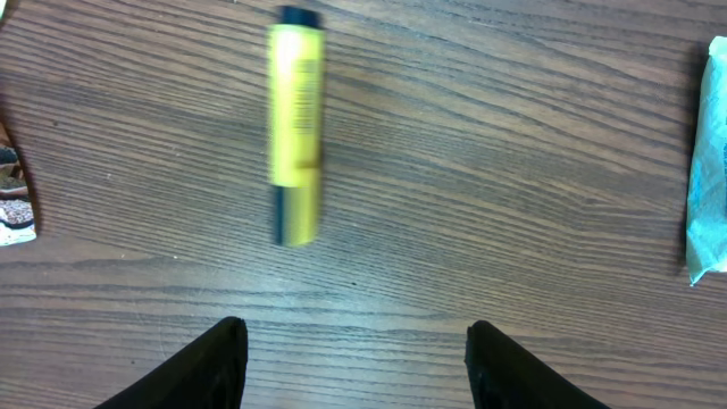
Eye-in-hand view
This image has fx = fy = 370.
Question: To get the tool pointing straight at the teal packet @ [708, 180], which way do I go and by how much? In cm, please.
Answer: right: 18.1, up: 0.3

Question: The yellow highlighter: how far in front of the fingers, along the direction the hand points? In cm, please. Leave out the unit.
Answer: 12.7

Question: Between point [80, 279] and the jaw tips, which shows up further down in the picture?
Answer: the jaw tips

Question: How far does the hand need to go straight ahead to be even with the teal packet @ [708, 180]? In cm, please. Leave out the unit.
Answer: 10.8

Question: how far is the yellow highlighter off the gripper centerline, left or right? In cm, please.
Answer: left: 3.2

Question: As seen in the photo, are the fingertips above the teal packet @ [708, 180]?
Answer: no

